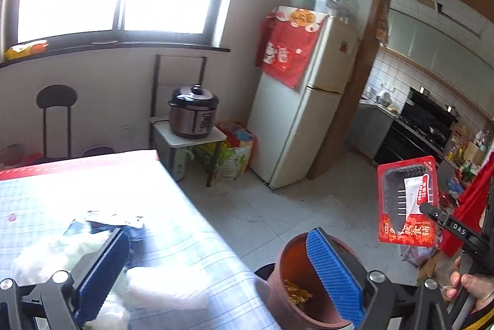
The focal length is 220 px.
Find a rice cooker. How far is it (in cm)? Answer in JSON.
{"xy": [193, 111], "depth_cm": 116.1}
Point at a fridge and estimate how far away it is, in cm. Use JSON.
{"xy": [302, 104], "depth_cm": 133.0}
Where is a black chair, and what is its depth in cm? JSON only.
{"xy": [57, 97], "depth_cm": 83.6}
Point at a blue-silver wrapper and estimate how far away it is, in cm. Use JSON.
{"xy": [107, 225], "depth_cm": 32.9}
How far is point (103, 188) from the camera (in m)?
0.455
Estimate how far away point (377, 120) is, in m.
2.411
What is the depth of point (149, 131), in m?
1.513
